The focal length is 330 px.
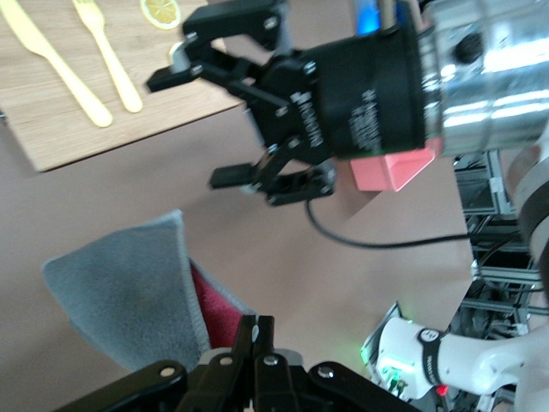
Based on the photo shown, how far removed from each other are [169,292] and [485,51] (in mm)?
242

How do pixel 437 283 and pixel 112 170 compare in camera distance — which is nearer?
pixel 112 170

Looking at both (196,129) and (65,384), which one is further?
(196,129)

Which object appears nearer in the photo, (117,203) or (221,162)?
(117,203)

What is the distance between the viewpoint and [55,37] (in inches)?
14.77

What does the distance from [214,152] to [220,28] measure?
1.045 ft

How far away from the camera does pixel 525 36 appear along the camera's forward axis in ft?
0.589

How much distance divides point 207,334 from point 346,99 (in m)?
0.170

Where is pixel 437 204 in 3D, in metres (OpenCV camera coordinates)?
(0.535, -0.017, 1.101)

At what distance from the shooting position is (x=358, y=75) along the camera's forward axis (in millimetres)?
214

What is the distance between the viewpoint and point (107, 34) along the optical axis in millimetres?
411

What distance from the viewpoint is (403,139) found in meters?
0.224

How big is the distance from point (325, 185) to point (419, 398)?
823mm

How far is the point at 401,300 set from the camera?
35.84 inches

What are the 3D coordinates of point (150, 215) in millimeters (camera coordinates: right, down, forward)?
(-174, 7, 456)

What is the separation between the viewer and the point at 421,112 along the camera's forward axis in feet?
0.685

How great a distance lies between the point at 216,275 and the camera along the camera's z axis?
1.710 ft

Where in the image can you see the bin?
(390, 169)
